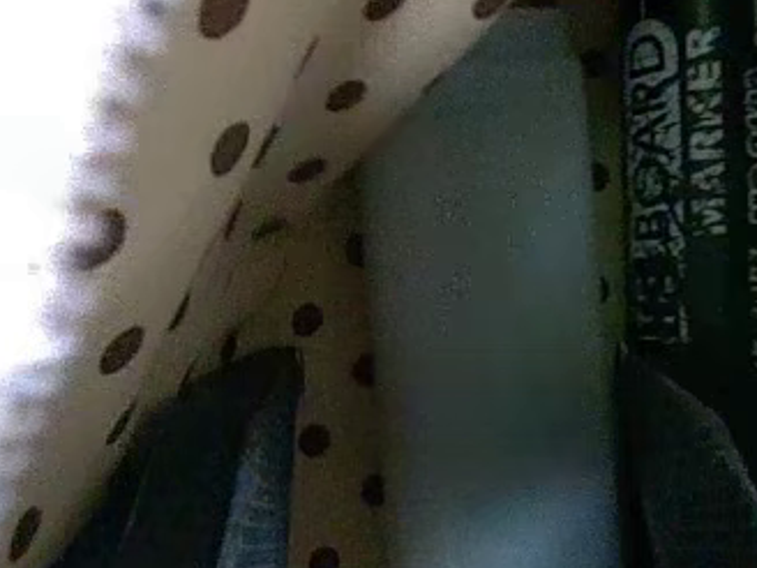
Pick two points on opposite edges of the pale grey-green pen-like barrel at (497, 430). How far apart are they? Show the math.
Real size ≈ 2.5 cm
Edges: (385, 438), (610, 422)
Size in the image = √((610 − 385)² + (438 − 422)²) = 226 px
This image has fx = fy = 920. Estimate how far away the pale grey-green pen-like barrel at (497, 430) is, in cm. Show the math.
Distance from the camera = focal length × real size / size in the image = 920 × 2.5 / 226 = 10.2 cm
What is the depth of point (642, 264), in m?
0.105
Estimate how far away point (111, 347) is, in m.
0.067
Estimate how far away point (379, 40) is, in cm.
8.4
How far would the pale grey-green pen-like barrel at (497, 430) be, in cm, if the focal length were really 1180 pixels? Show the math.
Distance from the camera = focal length × real size / size in the image = 1180 × 2.5 / 226 = 13.1 cm
